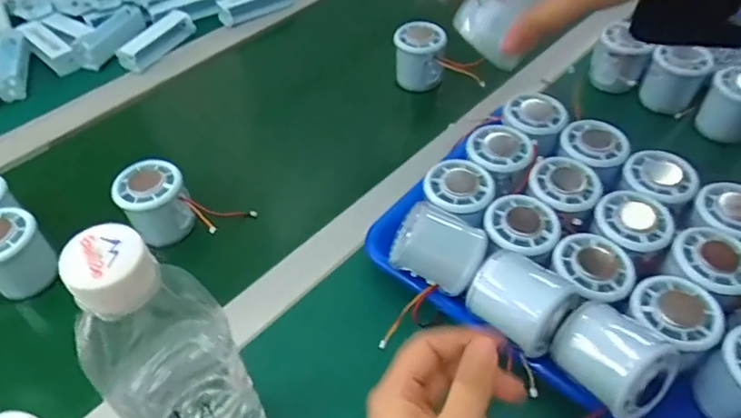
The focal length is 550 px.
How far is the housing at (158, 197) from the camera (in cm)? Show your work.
Endpoints: (129, 165), (185, 237)
Real span ≈ 8.2 cm
Span in pixels = √((185 - 129)² + (237 - 165)²) = 91 px
Distance from the camera = focal length · real span / span in pixels = 550 · 8.2 / 91 = 49.6 cm
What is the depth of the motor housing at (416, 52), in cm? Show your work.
Endpoints: (419, 20), (419, 92)
Real span ≈ 8.2 cm
Span in pixels = 92 - 20 = 72 px
Distance from the camera = focal length · real span / span in pixels = 550 · 8.2 / 72 = 62.6 cm
